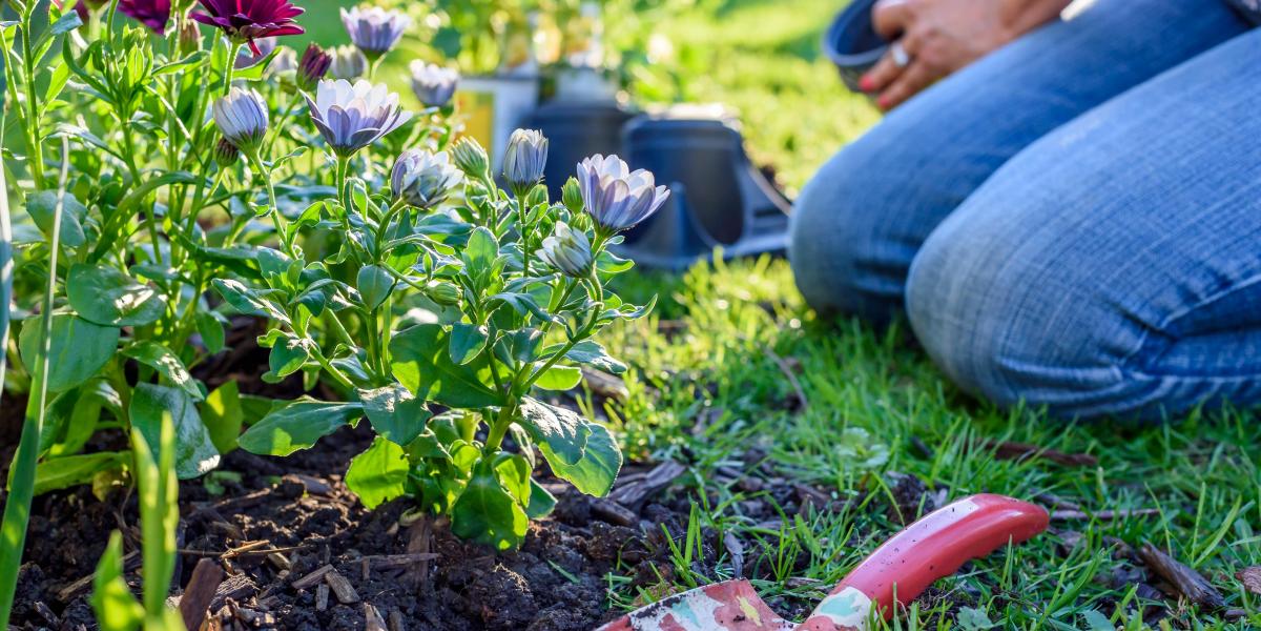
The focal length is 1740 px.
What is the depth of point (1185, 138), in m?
1.36
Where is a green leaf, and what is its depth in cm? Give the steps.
Pixel: (297, 425)
Edges: (238, 443), (362, 405)
Span in the image = √((362 − 238)² + (443 − 405)²) = 130 px
Physical span ≈ 7.3 cm
Depth = focal length × physical span / span in the image = 1740 × 7.3 / 130 = 97.7 cm
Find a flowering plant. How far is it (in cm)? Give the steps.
Pixel: (454, 333)
Edges: (374, 504), (541, 137)
Span in the image = √((541 − 374)² + (504 − 137)²) = 403 px
Physical span ≈ 22.8 cm
Depth = focal length × physical span / span in the image = 1740 × 22.8 / 403 = 98.4 cm
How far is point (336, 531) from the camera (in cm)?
109.8
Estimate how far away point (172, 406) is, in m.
1.04
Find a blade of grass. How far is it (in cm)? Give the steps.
Pixel: (157, 512)
Edges: (157, 618), (164, 411)
Span in the image = √((164 − 157)² + (618 − 411)²) = 207 px
Physical span ≈ 8.7 cm
Depth = focal length × physical span / span in the image = 1740 × 8.7 / 207 = 73.1 cm
